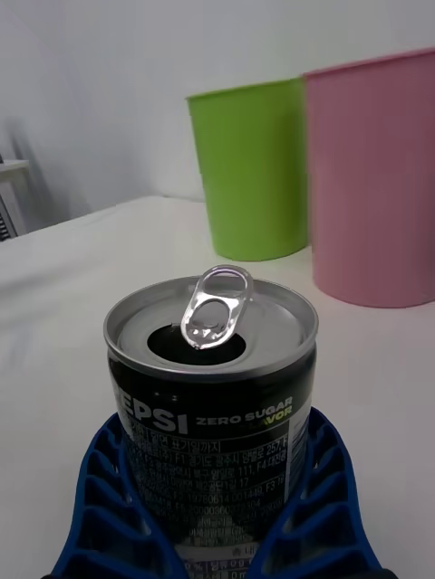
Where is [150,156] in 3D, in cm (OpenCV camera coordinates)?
(-16.3, -35.4, 92.1)

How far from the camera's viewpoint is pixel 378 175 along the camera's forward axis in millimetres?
304

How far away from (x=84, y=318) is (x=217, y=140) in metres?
0.278

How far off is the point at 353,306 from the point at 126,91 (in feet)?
2.645

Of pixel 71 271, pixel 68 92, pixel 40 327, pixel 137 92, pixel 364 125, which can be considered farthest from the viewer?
pixel 68 92

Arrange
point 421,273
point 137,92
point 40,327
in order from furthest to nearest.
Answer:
point 137,92 > point 40,327 > point 421,273

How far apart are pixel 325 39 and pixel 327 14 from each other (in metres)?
0.027

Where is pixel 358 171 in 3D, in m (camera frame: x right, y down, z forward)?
(0.127, -0.106, 0.311)

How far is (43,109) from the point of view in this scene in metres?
1.340

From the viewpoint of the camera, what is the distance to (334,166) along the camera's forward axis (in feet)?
1.070

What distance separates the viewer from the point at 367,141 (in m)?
0.294

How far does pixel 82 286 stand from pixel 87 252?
154 millimetres

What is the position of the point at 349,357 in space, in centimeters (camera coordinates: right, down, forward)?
(11.6, 5.6, 30.5)

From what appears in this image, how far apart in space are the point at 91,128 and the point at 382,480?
1.187 m

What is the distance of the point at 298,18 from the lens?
1.604ft

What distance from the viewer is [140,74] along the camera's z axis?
803 mm

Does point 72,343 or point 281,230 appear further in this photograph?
point 281,230

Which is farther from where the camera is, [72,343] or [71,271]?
[71,271]

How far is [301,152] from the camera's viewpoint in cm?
46.2

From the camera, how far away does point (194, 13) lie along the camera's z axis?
2.024 ft

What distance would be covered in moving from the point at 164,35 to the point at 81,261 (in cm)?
47.9

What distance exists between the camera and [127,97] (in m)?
0.884

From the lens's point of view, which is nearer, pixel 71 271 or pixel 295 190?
pixel 295 190
